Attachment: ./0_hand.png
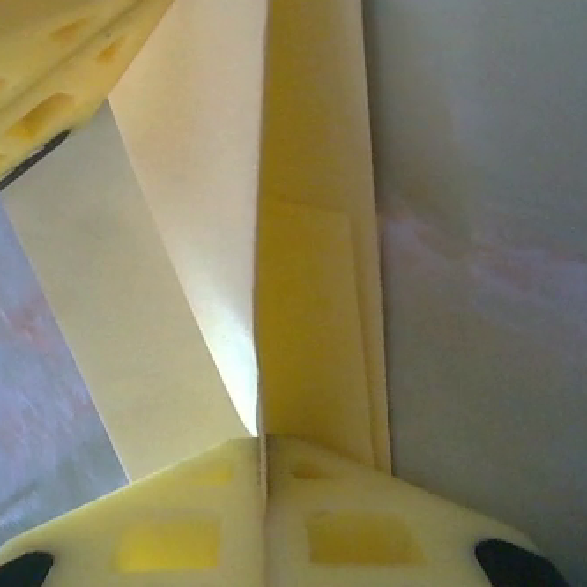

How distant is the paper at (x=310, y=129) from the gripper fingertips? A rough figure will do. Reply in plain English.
Distance from the claw tips to the paper at (x=310, y=129) is estimated at 5 cm.

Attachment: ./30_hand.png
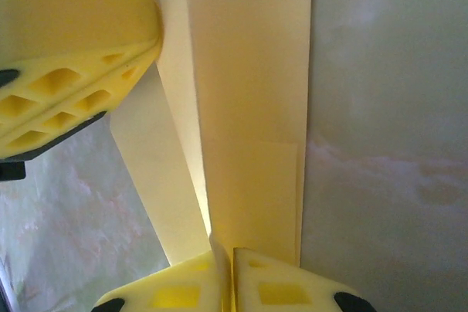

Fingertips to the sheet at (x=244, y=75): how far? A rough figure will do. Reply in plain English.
The separation between the fingertips and the sheet at (x=244, y=75) measures 6 cm.

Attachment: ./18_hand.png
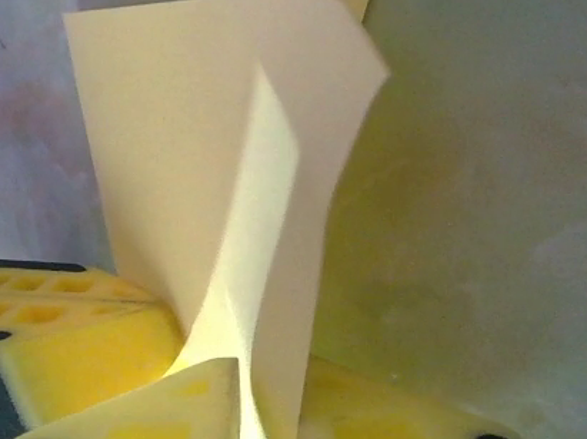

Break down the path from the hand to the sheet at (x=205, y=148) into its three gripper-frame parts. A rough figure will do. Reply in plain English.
Relative to the jaws and in their own frame, the sheet at (x=205, y=148) is 1 cm left, 3 cm up and 3 cm forward.

